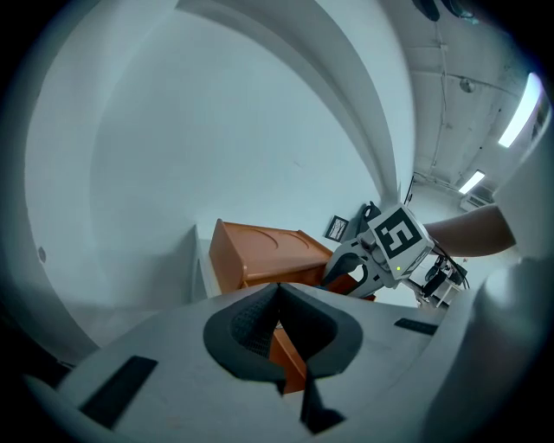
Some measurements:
**Question:** Please tell me the depth of the open orange box at (259,255) as seen from the camera. [mm] Tell me briefly.
**Answer:** Roughly 206 millimeters.

**Question:** Please tell me the depth of pixel (320,180) as seen from the camera. [mm] Tell me briefly.
**Answer:** Roughly 617 millimeters.

**Question:** Please tell me the depth of pixel (344,125) as seen from the camera. [mm] Tell me briefly.
**Answer:** Roughly 555 millimeters.

